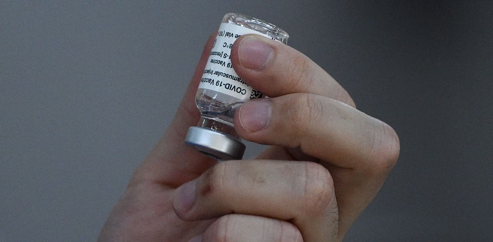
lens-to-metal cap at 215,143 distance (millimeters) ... 210
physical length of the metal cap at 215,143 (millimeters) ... 20
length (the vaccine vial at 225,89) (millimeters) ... 47
